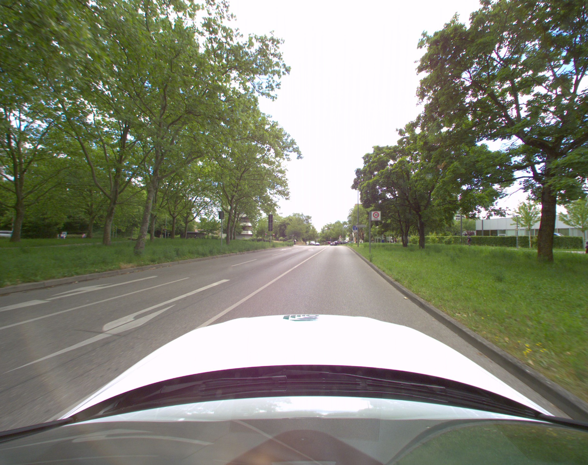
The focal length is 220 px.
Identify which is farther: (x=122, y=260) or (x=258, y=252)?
(x=258, y=252)

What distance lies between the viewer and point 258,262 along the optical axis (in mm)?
12057

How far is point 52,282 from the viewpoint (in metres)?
6.43

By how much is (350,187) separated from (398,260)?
462 inches

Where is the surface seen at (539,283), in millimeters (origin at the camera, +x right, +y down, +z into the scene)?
(5924, 1272, 5403)

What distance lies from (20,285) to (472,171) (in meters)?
15.9

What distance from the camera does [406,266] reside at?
8.54 meters

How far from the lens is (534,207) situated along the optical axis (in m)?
26.6

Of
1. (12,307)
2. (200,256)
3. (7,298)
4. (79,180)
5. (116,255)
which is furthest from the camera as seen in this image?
(79,180)

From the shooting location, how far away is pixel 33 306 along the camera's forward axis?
4599mm

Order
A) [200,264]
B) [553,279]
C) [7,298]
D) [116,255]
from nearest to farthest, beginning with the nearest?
[7,298]
[553,279]
[116,255]
[200,264]

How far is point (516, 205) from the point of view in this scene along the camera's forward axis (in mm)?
6948

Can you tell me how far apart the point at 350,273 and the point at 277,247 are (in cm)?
1947

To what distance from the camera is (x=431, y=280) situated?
6178 mm

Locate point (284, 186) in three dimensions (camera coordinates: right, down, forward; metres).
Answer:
(-1.45, -4.68, 23.49)

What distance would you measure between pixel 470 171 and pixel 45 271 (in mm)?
15993

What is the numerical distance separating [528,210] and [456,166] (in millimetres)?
29133

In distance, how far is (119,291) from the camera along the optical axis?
19.1ft

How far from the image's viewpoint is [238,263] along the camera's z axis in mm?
11431

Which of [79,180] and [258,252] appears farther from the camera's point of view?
[79,180]

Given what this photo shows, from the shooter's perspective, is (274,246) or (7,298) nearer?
(7,298)

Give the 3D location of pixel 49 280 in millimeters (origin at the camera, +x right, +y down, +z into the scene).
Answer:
(-7279, 1432, 6444)

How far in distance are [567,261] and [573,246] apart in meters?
26.7
